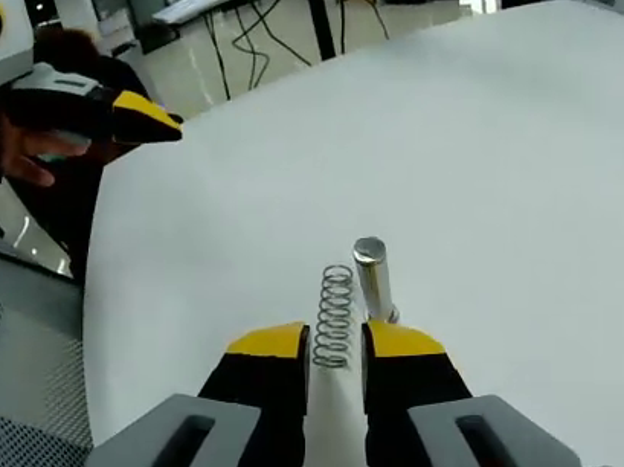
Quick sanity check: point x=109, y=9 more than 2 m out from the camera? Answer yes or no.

yes

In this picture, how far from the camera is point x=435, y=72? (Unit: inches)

Estimated at 12.7 in.

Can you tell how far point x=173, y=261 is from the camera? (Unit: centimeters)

21.7 cm, roughly.

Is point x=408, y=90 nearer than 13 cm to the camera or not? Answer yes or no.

no

